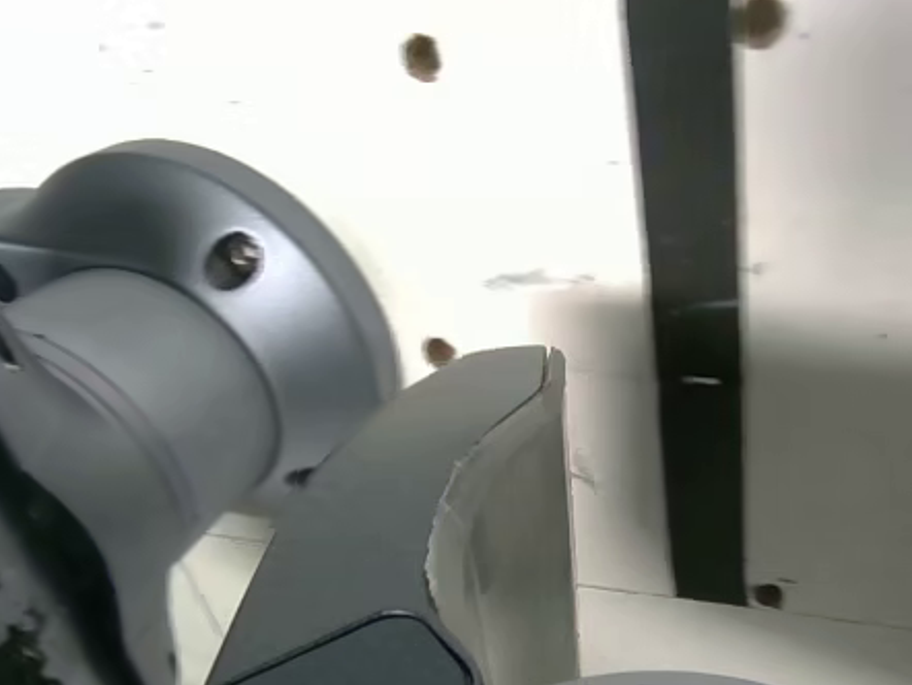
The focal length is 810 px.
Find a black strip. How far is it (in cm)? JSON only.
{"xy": [677, 5], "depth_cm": 13.7}
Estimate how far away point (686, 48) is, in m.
0.14
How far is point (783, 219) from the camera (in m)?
0.15
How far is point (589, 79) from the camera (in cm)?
14.9
